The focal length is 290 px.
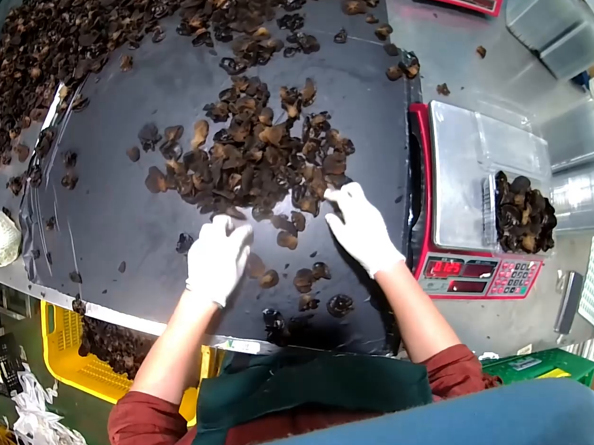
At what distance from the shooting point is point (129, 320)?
1.404ft

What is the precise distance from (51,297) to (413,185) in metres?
0.728

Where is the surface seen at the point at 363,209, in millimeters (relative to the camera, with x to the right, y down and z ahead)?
(95, -19, 410)

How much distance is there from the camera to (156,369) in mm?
303

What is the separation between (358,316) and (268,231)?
0.203m

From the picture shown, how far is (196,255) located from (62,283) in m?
0.323

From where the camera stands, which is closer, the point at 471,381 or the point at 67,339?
the point at 471,381

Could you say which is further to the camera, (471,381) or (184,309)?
(184,309)

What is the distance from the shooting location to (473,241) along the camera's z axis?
36.8 centimetres

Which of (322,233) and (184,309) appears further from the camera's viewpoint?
(322,233)

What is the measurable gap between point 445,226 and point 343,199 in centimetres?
15.4

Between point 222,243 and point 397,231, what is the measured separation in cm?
28.3

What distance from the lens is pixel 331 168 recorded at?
18.31 inches

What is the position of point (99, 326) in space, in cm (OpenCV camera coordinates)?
(-64.0, 34.2, 75.3)

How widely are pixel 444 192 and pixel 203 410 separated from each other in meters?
0.400

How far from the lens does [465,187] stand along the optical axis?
375 millimetres

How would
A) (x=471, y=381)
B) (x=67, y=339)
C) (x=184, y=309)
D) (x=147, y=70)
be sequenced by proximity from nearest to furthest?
(x=471, y=381), (x=184, y=309), (x=147, y=70), (x=67, y=339)

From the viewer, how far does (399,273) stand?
374 mm

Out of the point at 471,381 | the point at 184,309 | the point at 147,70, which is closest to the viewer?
the point at 471,381

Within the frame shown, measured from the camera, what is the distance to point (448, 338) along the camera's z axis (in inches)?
13.08

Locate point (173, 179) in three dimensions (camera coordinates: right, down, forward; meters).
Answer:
(-0.192, -0.070, 0.425)

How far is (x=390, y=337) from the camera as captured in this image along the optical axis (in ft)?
1.503

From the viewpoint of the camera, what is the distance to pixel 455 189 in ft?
1.224
